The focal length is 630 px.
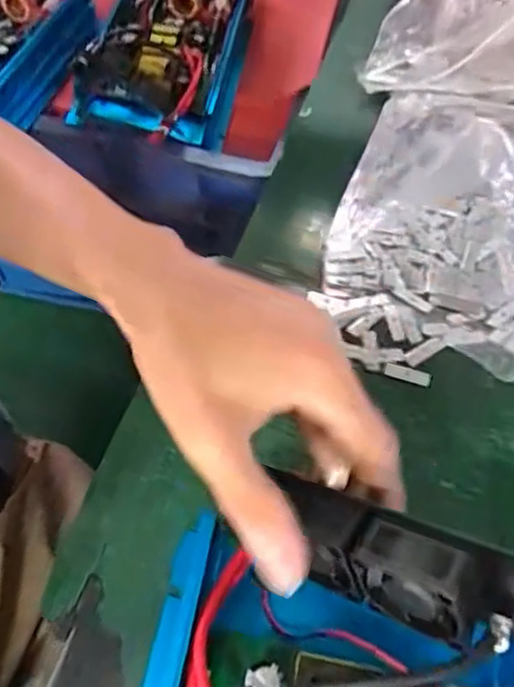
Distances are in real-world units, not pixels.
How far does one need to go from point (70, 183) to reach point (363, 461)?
201 mm

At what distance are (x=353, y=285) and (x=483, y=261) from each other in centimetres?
8.3

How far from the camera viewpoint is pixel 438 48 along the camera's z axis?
45.4 cm

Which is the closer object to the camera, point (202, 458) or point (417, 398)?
point (202, 458)

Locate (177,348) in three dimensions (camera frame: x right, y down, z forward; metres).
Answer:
(-0.031, 0.002, 0.247)

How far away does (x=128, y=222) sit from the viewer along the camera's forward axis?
11.79 inches

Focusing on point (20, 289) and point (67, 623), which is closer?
point (67, 623)

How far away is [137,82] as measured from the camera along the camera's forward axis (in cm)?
60.6

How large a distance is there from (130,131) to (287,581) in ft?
1.76

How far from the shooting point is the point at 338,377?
0.25 m

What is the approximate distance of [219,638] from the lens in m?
0.29

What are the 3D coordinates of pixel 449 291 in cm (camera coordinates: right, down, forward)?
(11.9, -3.2, 39.6)

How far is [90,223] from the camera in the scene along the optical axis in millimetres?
298

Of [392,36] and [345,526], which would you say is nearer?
[345,526]

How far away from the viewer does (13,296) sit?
119.2cm

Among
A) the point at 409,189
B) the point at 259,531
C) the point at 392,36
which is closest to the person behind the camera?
the point at 259,531

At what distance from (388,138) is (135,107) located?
0.33 m

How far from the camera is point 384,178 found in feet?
1.38

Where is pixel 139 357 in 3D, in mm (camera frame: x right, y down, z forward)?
(-48, 6, 254)

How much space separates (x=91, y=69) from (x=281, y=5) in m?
0.35

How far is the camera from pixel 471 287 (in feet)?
1.31

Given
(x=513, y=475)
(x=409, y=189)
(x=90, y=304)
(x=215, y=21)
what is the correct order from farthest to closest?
1. (x=90, y=304)
2. (x=215, y=21)
3. (x=409, y=189)
4. (x=513, y=475)

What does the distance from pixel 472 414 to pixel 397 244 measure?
0.386ft
